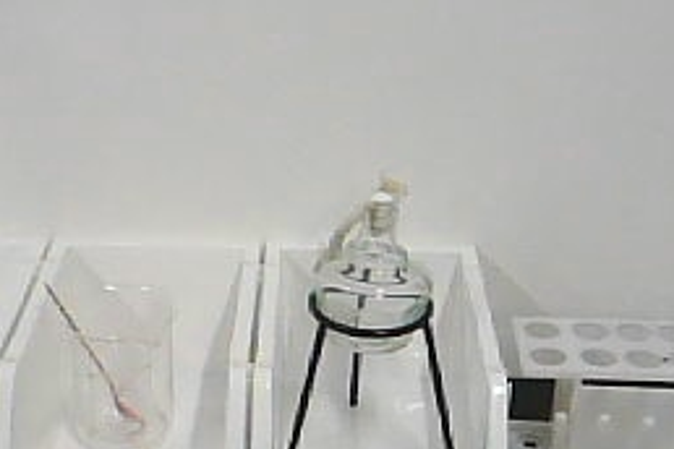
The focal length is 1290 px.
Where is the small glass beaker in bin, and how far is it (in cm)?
(126, 335), 96.4 cm
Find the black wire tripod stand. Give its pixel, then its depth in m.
(424, 327), 0.959 m
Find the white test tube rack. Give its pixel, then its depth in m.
(670, 424), 0.867 m
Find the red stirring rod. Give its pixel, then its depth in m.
(131, 413), 0.922 m
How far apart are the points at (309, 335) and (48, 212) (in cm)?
21.4
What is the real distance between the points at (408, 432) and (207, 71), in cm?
29.3
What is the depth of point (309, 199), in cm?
93.7
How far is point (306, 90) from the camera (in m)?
0.900
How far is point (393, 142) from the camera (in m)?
0.915
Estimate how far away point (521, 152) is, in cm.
91.0
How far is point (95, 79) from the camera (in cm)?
90.2
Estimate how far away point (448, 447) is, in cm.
89.7
